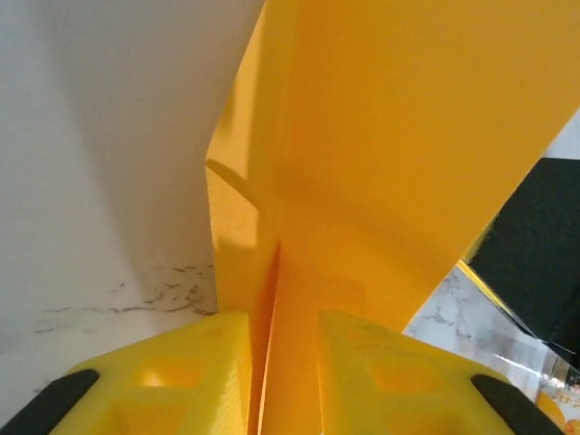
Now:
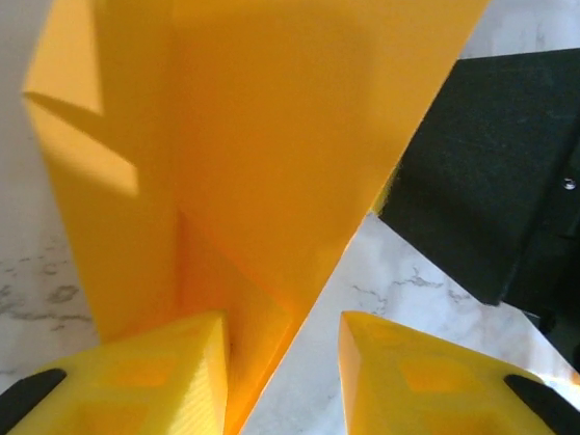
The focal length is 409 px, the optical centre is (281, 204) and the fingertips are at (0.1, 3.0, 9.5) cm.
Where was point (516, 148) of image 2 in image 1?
[577, 227]
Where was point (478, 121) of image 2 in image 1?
[554, 203]
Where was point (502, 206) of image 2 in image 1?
[561, 268]
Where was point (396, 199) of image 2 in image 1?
[483, 253]
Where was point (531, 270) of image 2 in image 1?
[575, 316]
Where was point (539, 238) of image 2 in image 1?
out of view
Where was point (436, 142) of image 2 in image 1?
[520, 214]
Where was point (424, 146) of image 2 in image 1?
[511, 216]
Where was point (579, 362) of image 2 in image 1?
out of view
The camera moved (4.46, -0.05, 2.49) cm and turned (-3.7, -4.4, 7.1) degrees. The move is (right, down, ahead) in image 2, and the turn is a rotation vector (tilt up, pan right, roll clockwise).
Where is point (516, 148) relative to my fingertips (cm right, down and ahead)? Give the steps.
Same point in image 1: (577, 227)
Lens distortion: small
Corrected for the turn = (577, 227) rotated by (3.7, 4.4, -7.1) degrees = (627, 160)
Disparity in x = 627 - 516 = 111 px
Pixels from centre = 627 - 281 = 346 px
Depth = (focal length × move right - pixels from centre × move ahead) / disparity = (409 × 4.46 - 346 × 2.49) / 111 = (1824.14 - 861.54) / 111 = 962.6 / 111 = 8.7 cm
Right of the camera = (x - centre x) × depth / focal length = (516 - 281) × 8.7 / 409 = 5.0 cm
Down from the camera = (y - centre y) × depth / focal length = (148 - 204) × 8.7 / 409 = -1.2 cm
From the fingertips = (right, down, depth) - fingertips = (5.0, -1.2, 8.7) - (0.1, 3.0, 9.5) = (4.9, -4.2, -0.8) cm
If I closed now, would that point be between the fingertips? no
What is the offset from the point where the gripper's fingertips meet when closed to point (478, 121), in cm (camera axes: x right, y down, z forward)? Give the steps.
Same point in image 1: (554, 203)
Lens distortion: small
Corrected for the turn = (554, 203) rotated by (3.7, 4.4, -7.1) degrees = (599, 138)
Disparity in x = 599 - 478 = 121 px
Pixels from centre = 599 - 281 = 318 px
Depth = (focal length × move right - pixels from centre × move ahead) / disparity = (409 × 4.46 - 318 × 2.49) / 121 = (1824.14 - 791.82) / 121 = 1032.32 / 121 = 8.5 cm
Right of the camera = (x - centre x) × depth / focal length = (478 - 281) × 8.5 / 409 = 4.1 cm
Down from the camera = (y - centre y) × depth / focal length = (121 - 204) × 8.5 / 409 = -1.7 cm
From the fingertips = (right, down, depth) - fingertips = (4.1, -1.7, 8.5) - (0.1, 3.0, 9.5) = (4.0, -4.7, -1.0) cm
If I closed now, would that point be between the fingertips? no
